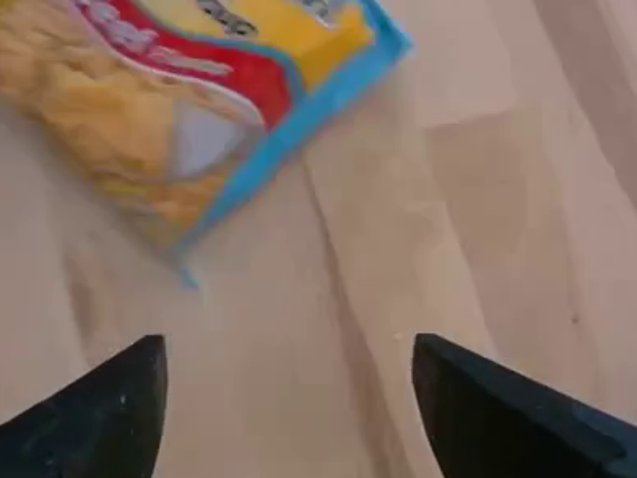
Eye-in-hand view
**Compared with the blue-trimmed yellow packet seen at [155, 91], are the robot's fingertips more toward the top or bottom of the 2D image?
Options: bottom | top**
bottom

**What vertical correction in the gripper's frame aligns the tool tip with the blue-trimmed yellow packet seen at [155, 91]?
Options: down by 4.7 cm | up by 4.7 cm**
up by 4.7 cm

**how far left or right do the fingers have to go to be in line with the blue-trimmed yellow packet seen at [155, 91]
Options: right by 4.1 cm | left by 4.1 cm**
left by 4.1 cm

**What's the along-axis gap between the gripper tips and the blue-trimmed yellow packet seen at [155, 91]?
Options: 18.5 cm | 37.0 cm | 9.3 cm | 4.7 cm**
9.3 cm

